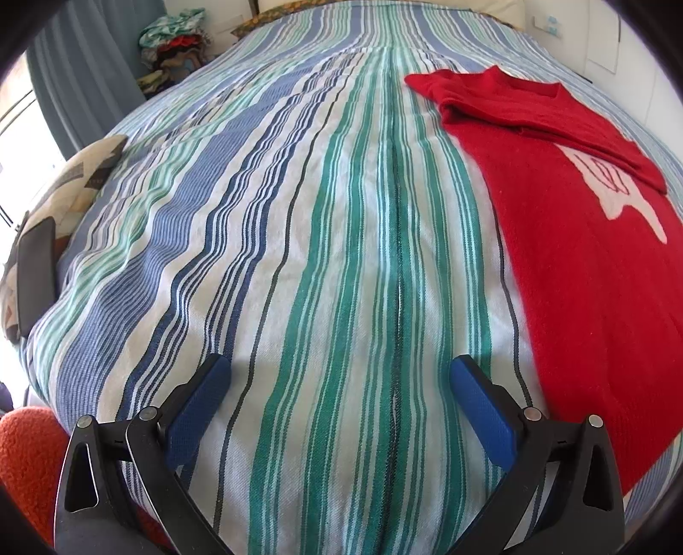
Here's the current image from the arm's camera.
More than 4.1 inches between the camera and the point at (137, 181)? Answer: Yes.
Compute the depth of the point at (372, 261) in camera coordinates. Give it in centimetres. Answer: It's roughly 12.3 centimetres from the lens.
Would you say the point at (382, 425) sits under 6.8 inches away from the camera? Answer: Yes.
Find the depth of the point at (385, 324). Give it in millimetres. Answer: 105 millimetres.
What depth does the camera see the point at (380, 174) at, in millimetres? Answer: 155 millimetres.
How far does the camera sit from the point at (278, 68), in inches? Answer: I'd say 16.0 inches.
